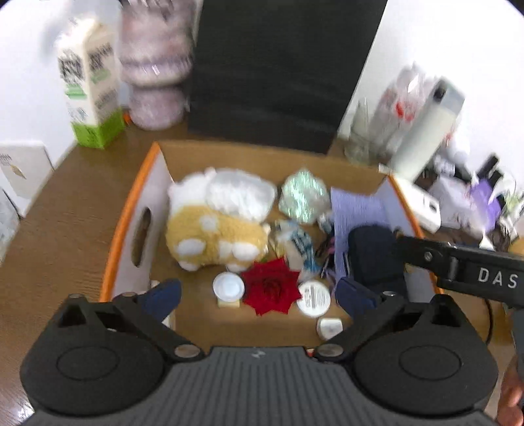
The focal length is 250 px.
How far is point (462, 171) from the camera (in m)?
0.49
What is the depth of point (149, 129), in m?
0.40
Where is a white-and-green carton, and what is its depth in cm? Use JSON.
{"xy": [88, 88], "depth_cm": 25.5}
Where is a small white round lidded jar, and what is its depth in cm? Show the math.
Position in the image: (228, 287)
Edges: (212, 289), (244, 289)
Size in pixels = 244 - 212 = 32 px
Physical size ≈ 3.1 cm
Depth = focal length × physical size / size in pixels = 250 × 3.1 / 32 = 24.2 cm
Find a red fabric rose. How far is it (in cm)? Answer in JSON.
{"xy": [270, 287], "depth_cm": 23.6}
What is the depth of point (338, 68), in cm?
30.2
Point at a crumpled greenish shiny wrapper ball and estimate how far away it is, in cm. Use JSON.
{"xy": [304, 194], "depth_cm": 29.4}
